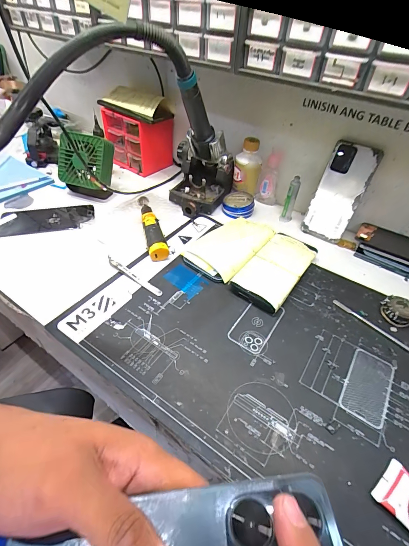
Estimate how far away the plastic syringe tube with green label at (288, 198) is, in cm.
55.1
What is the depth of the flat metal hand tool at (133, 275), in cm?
43.1
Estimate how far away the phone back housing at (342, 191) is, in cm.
50.3
